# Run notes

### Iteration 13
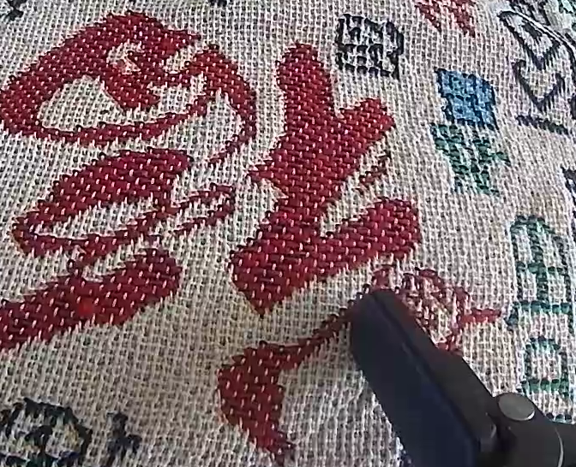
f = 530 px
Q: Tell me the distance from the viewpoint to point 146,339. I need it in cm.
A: 11.1cm

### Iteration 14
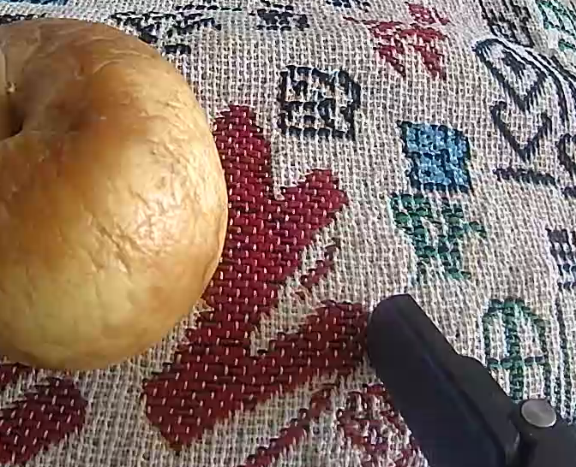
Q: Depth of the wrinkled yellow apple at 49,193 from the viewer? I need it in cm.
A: 6.6cm
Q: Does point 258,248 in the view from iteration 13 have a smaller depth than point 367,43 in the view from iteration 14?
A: Yes
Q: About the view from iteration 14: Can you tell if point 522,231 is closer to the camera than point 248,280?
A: No
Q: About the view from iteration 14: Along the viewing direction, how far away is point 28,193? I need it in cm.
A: 6.5cm
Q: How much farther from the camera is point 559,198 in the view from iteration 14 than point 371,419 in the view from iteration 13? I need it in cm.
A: 4.1cm
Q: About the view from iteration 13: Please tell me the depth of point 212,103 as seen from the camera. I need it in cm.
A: 14.7cm
